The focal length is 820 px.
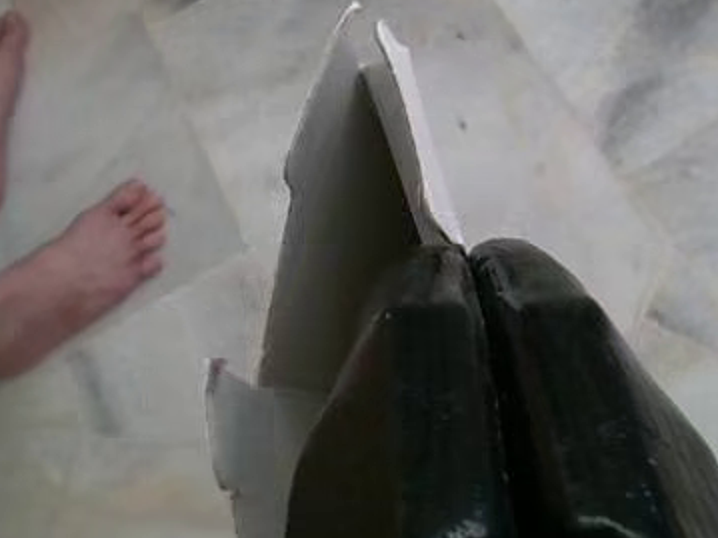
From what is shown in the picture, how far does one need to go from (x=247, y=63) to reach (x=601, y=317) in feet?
2.74

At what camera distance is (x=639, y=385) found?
66 mm

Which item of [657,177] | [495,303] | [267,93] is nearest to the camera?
[495,303]

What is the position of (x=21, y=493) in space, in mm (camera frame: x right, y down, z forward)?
(-339, 224, 854)

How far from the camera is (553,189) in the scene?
0.74 meters

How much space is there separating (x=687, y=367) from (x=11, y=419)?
665mm

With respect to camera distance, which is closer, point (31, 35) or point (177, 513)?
point (177, 513)

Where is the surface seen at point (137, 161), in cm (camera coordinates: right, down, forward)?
(-23.7, -11.6, 87.5)

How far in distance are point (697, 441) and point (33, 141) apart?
0.95 metres

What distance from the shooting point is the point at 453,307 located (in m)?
0.07

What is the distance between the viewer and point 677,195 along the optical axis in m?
0.70

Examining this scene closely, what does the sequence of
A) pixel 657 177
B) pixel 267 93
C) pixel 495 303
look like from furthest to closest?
pixel 267 93 → pixel 657 177 → pixel 495 303

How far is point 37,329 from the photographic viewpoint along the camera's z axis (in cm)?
84.2

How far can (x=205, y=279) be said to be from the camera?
2.706 ft

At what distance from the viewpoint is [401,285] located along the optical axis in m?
0.08

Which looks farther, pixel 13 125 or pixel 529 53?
pixel 13 125

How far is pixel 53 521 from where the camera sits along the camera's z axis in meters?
0.84

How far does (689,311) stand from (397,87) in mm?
641

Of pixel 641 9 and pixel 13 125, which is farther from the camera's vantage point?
pixel 13 125

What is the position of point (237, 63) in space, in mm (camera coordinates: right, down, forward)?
(-132, -222, 868)

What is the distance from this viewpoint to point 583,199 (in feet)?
2.38

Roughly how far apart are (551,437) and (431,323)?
0.046 ft

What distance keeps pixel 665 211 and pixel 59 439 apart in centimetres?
63.1
